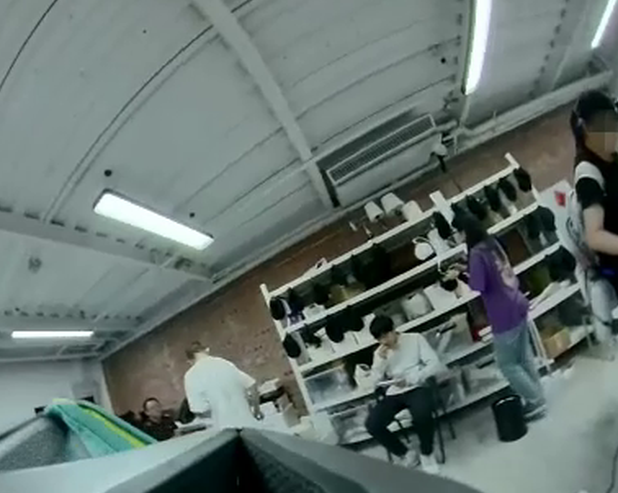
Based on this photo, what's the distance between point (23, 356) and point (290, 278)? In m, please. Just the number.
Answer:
5.00
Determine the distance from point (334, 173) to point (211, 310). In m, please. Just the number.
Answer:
2.60
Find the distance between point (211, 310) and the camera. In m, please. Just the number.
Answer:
3.51
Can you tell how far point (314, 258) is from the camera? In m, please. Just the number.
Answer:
3.33
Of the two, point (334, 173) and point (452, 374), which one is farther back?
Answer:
point (334, 173)
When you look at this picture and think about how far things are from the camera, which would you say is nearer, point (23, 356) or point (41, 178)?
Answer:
point (41, 178)
